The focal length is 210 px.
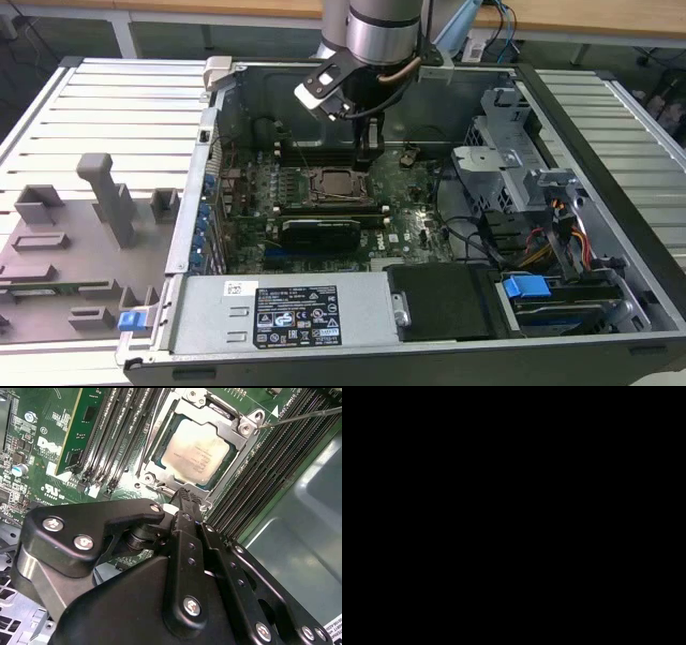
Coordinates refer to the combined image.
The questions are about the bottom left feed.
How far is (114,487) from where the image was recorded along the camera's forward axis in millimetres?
182

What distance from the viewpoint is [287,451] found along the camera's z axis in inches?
6.68

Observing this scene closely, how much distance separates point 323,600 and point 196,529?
8.6cm

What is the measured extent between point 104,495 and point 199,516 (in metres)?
0.083

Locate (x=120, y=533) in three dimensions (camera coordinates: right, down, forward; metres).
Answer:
(-0.023, 0.009, 0.099)

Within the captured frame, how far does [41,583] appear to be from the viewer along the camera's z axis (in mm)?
65

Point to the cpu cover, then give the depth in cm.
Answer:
[243,428], 15.8 cm

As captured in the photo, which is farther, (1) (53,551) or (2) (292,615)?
(2) (292,615)

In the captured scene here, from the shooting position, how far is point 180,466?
6.65 inches

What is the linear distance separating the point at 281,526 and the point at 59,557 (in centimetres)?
17.3

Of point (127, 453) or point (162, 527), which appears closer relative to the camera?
point (162, 527)

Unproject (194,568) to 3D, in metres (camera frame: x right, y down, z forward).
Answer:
(0.009, 0.020, 0.079)

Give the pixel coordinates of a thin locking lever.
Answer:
(301, 416)

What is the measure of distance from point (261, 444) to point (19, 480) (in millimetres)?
204

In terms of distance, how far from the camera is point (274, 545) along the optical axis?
178mm

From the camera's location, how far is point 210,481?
18.0 centimetres

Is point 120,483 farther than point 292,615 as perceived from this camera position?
Yes

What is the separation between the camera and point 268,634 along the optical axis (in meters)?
0.066

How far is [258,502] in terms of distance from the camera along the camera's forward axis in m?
0.191
